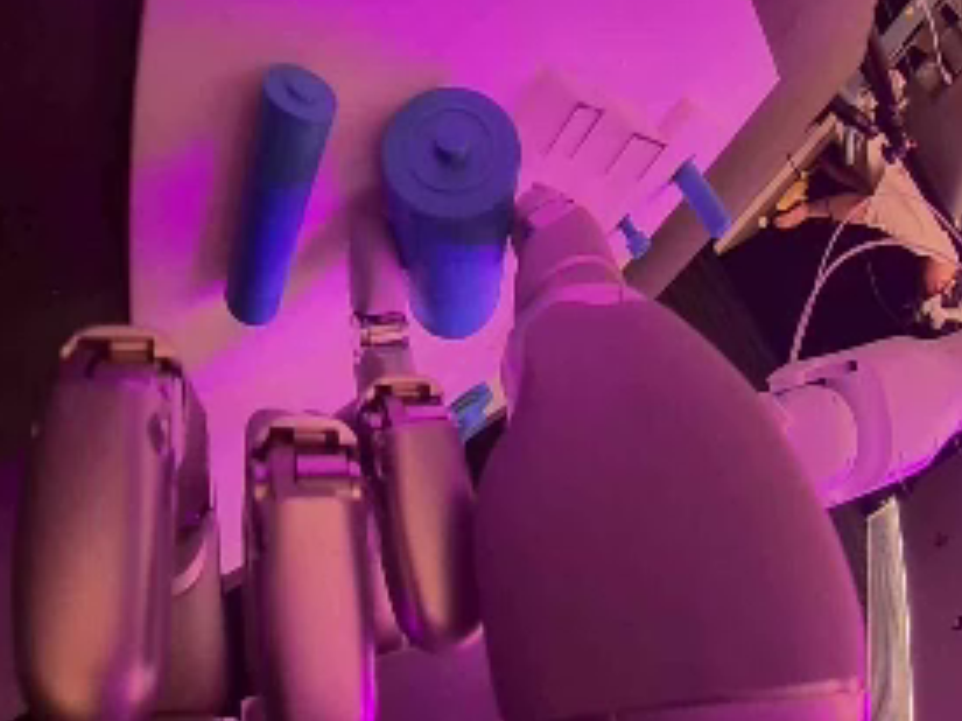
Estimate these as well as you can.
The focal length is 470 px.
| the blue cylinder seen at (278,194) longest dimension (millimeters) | 49 |
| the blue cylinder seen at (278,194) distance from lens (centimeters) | 8.1 |
